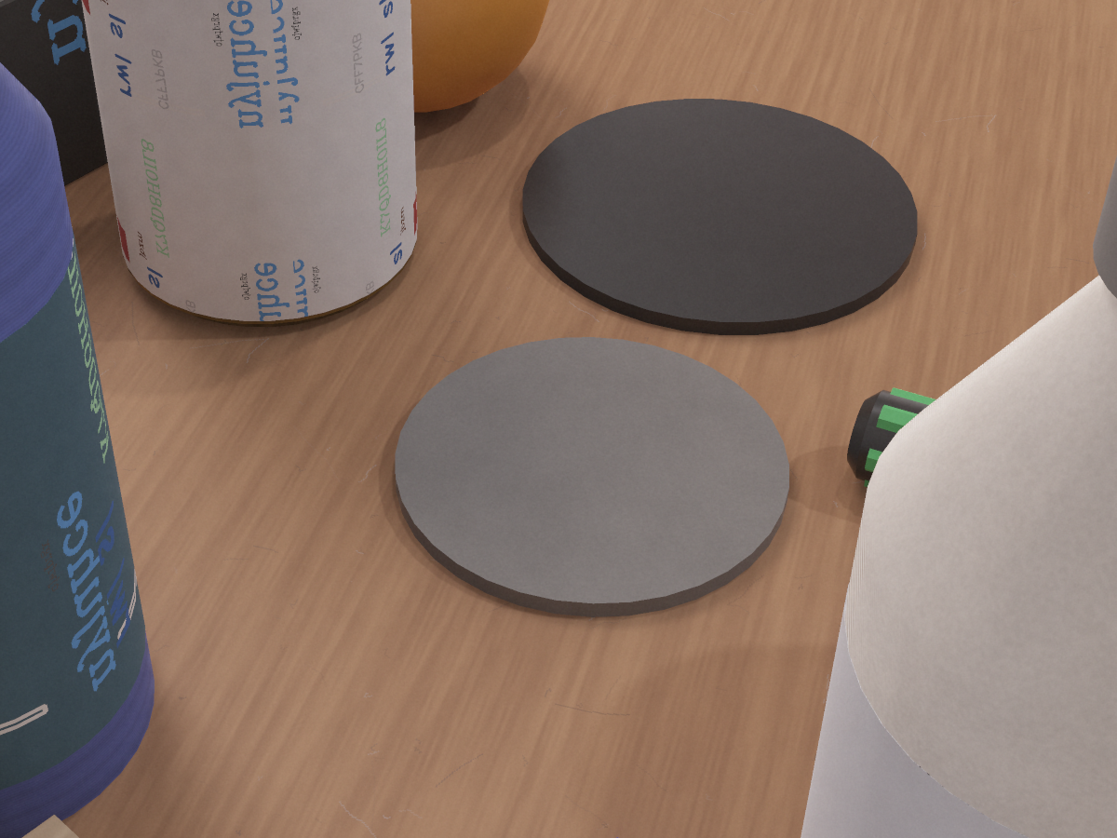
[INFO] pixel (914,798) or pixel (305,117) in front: pixel (914,798)
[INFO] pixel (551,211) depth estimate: 46.9cm
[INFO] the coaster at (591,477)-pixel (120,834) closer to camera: pixel (120,834)
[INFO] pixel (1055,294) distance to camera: 45.4cm
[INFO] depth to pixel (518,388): 41.5cm
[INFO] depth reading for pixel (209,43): 38.1cm
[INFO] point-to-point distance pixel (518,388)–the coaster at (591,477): 3.4cm
